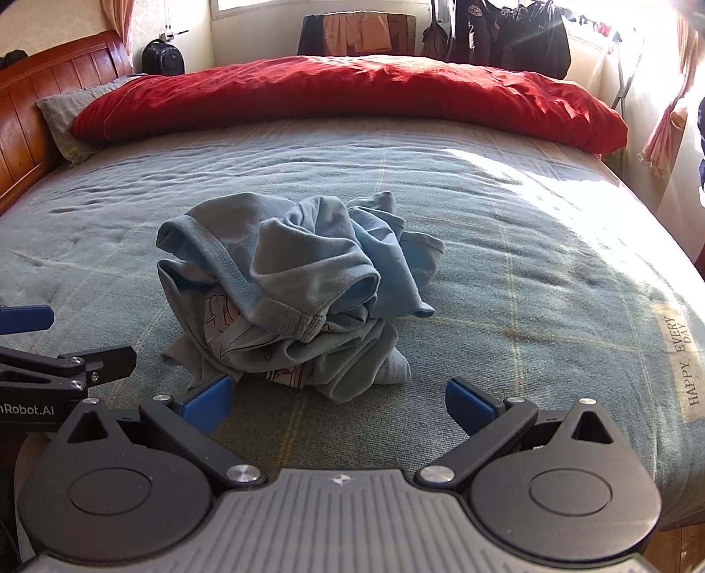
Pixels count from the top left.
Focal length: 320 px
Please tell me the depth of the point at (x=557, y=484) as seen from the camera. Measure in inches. The point at (x=557, y=484) sits about 1.8 inches away.
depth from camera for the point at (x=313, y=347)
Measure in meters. Estimated at 0.182 meters.
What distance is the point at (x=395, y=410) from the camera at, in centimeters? That's 21.2 centimeters.
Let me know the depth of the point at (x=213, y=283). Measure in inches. I'd estimate 8.2 inches.
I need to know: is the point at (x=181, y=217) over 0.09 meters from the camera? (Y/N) Y
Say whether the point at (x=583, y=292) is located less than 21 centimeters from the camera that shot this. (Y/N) N
